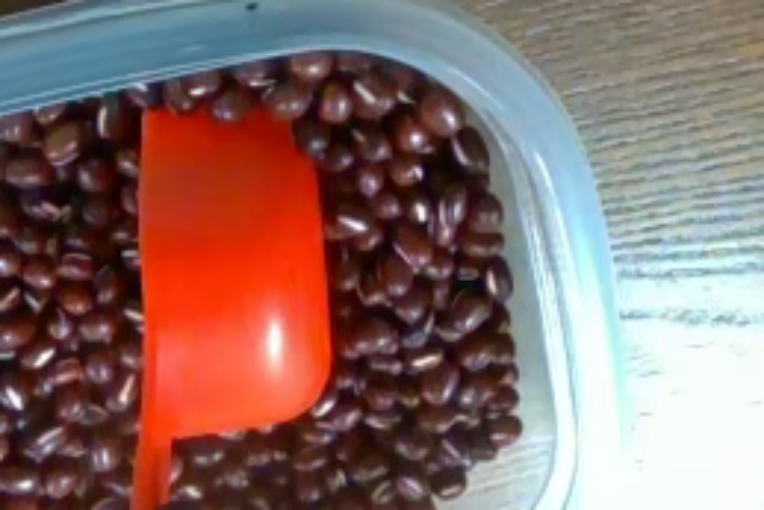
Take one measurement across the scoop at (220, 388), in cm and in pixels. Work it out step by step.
Real size ≈ 2.8 cm
Edges: (142, 385), (319, 393)
Size in the image = √((319 − 142)² + (393 − 385)²) = 177 px
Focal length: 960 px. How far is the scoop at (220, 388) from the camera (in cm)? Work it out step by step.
Distance = focal length × real size ÷ size in the image = 960 × 2.8 ÷ 177 = 15.2 cm
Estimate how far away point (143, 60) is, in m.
0.131
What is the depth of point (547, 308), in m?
0.149
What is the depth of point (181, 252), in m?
0.145
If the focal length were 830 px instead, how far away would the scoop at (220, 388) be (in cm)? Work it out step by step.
Distance = focal length × real size ÷ size in the image = 830 × 2.8 ÷ 177 = 13.1 cm
